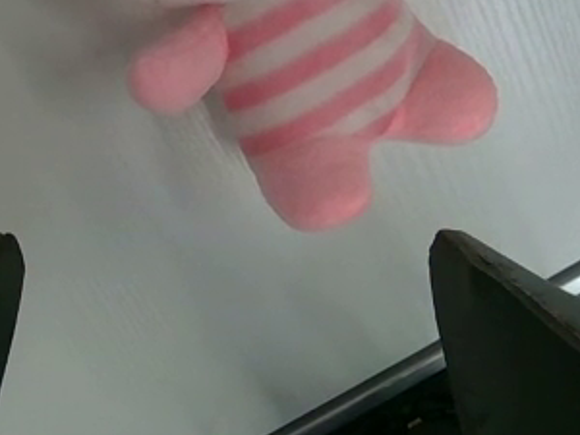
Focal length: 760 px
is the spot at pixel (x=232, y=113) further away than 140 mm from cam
yes
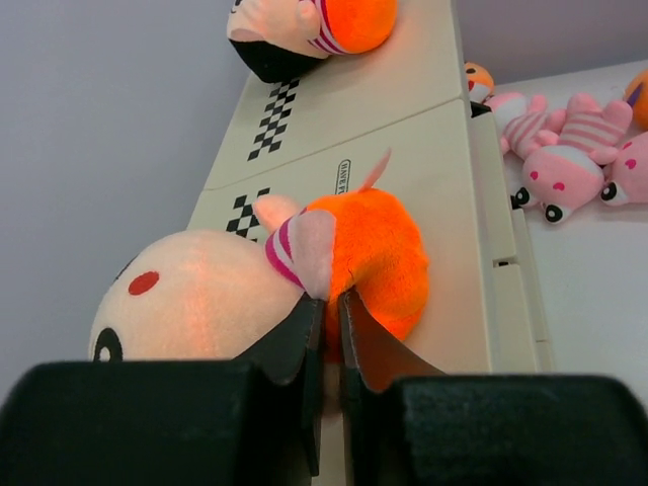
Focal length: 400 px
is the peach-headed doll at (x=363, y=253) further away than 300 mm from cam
no
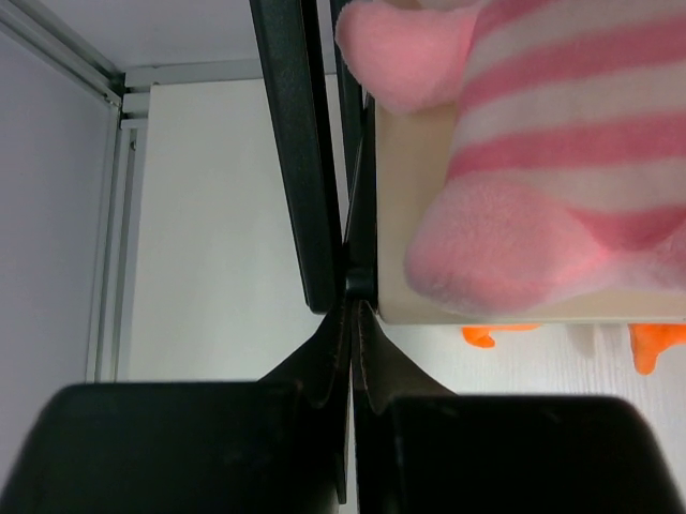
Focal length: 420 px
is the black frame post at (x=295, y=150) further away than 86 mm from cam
yes
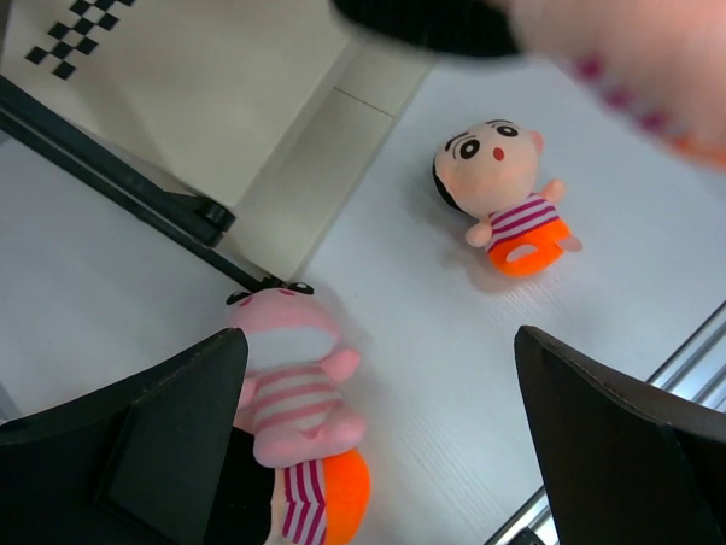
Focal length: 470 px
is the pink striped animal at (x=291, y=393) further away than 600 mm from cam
no
